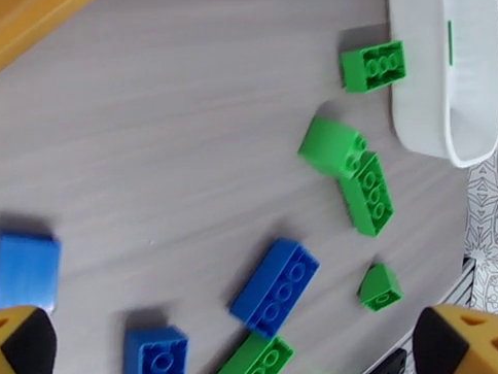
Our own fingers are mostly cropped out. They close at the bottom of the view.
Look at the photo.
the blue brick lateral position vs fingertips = 9.3 cm left
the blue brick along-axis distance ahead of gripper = 7.2 cm
